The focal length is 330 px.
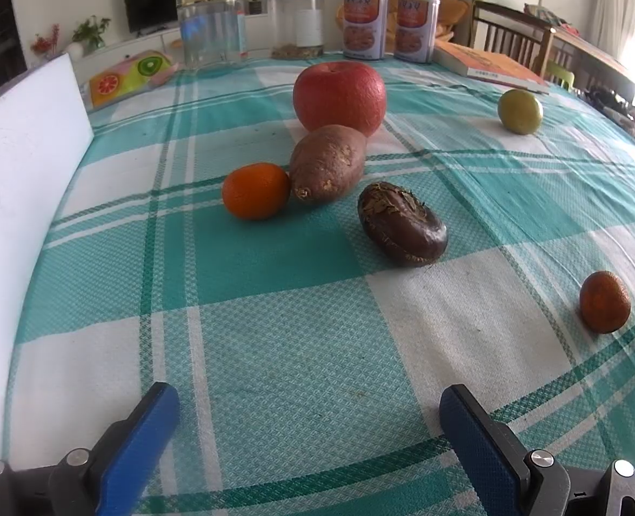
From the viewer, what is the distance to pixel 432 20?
39.5 cm

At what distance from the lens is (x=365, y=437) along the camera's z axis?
0.327 ft

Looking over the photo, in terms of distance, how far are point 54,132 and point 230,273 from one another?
201mm

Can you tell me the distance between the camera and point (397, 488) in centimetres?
8.7

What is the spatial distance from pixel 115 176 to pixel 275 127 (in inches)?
5.10

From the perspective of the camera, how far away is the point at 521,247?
165 mm

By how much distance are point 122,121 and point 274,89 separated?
16.5 centimetres

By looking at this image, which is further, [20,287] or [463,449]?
[20,287]

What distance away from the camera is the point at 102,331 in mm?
124

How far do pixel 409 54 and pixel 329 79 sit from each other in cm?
34.8

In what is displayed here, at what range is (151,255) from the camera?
15.6 cm

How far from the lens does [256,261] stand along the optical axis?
0.501 feet

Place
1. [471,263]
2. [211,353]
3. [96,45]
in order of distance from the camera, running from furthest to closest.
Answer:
[96,45] → [471,263] → [211,353]

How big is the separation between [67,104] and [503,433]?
0.353m

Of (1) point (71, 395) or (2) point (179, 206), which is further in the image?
(2) point (179, 206)

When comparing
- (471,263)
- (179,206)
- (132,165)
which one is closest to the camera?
(471,263)

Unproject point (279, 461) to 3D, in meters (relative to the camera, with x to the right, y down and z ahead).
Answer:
(-0.012, 0.066, 0.094)

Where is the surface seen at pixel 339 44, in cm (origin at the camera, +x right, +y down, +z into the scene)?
(3.8, -34.9, 46.3)

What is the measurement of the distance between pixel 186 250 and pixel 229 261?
0.084 ft

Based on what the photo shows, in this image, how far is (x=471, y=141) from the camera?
254 mm

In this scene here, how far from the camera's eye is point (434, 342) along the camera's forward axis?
0.125 metres

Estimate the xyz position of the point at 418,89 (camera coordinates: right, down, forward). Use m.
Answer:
(0.118, -0.201, 0.346)
